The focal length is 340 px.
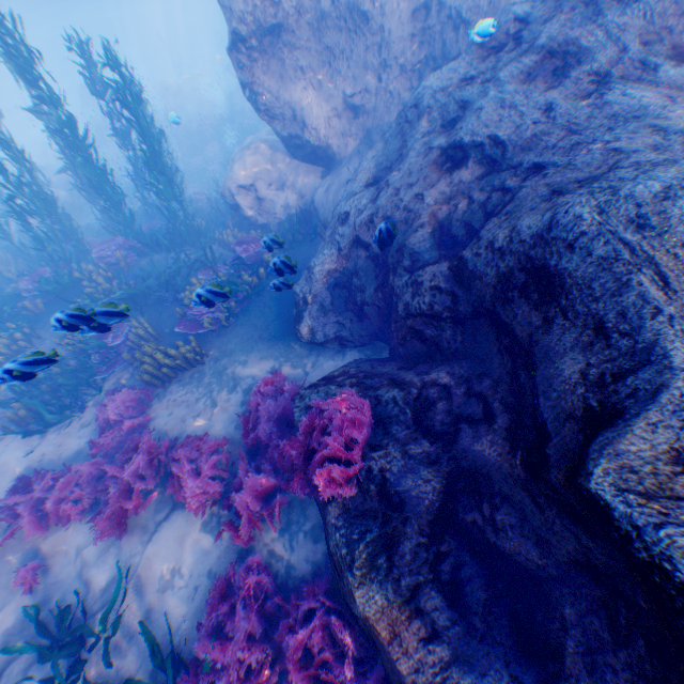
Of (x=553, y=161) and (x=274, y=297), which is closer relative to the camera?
(x=553, y=161)

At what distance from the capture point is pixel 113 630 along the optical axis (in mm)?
4672

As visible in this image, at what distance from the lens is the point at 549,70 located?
17.6ft

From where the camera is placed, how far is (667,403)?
2.34 m

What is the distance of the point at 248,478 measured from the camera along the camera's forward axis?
16.9 feet

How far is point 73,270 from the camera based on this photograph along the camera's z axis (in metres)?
10.7

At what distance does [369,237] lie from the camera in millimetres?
6828

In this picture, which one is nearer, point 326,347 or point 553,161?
point 553,161

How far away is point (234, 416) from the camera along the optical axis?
6.43 metres

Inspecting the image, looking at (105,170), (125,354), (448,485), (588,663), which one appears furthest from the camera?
(105,170)

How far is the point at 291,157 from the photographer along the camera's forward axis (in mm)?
11016

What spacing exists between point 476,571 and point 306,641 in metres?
2.13

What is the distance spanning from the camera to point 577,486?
8.18 feet

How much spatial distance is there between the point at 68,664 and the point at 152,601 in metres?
1.21

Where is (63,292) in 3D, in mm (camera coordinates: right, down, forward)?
(-8700, -1553, 10688)

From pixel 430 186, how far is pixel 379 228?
148 centimetres

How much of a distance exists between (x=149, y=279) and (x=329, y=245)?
6084mm

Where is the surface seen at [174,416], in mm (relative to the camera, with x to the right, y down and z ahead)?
(-3467, 1540, 7090)

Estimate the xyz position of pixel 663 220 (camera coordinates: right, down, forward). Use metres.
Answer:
(2.78, -1.05, 2.96)

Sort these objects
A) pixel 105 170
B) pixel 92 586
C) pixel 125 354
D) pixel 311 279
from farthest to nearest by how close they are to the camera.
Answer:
pixel 105 170, pixel 125 354, pixel 311 279, pixel 92 586

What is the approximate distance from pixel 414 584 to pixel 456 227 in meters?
4.95

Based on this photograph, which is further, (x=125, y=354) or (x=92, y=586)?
(x=125, y=354)

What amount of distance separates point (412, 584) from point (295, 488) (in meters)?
1.69
